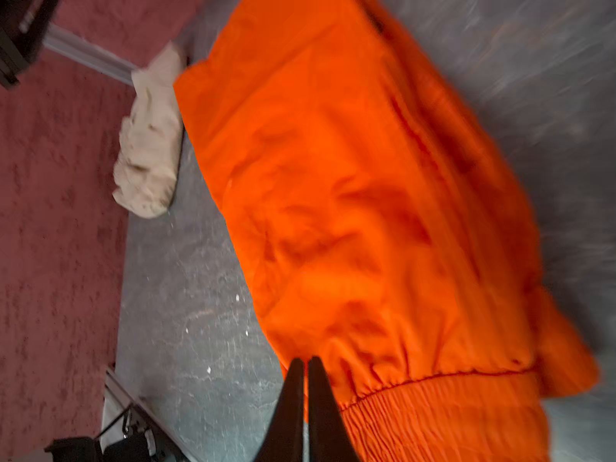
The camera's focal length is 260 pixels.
(1) What's the camera depth reading for the spot at (394, 77)?
Solution: 0.182 m
(2) Depth to the spot at (107, 447), please.
Solution: 0.380 m
(3) Depth estimate for the spot at (407, 399), please.
Solution: 0.165 m
(4) Under 0.2 m from the camera, the spot at (8, 426)?
Solution: no
(5) Tell me the distance from the camera to the spot at (504, 447).
Solution: 0.130 m
(6) How far is the spot at (335, 317) from where the picture was taken?
Solution: 0.202 m
(7) Estimate the real-world distance between the spot at (407, 399) and the spot at (335, 317).
Solution: 0.066 m
